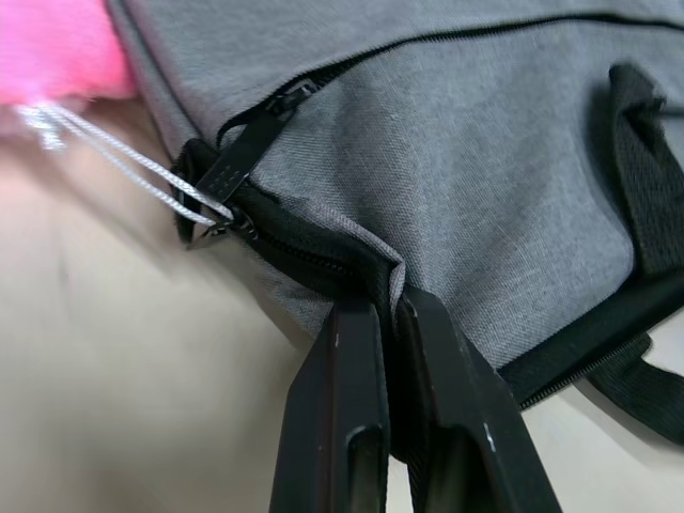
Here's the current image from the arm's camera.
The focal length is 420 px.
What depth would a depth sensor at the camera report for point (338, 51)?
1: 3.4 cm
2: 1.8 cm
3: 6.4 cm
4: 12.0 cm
4

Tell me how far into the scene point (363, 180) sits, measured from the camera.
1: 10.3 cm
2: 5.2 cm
1

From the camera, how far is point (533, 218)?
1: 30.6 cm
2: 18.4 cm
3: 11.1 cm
3

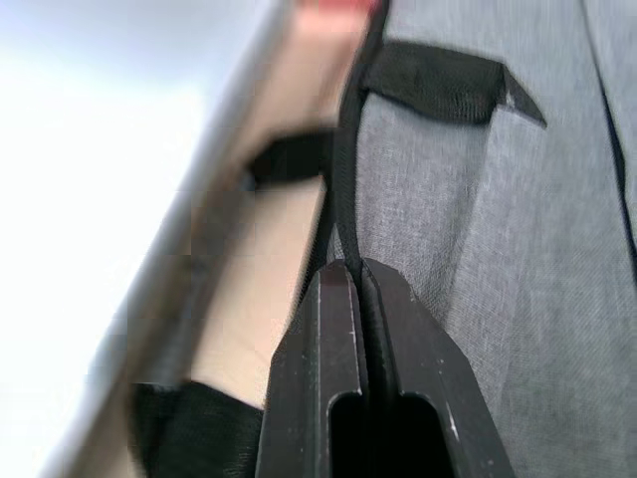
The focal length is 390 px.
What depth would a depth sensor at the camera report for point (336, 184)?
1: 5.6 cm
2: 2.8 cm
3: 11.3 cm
3

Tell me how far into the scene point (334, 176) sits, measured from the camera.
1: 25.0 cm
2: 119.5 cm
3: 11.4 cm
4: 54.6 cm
3

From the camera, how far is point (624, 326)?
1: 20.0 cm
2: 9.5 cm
2

